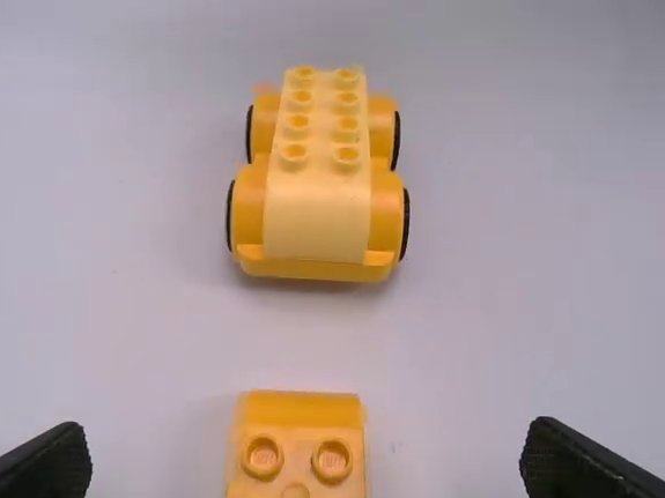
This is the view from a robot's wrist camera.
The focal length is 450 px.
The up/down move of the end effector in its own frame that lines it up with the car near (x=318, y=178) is 4.0 centimeters up.
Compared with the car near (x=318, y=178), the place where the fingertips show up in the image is lower.
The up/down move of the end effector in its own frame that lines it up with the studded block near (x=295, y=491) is 1.1 centimeters down.
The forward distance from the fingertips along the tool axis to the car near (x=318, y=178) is 6.7 centimeters.
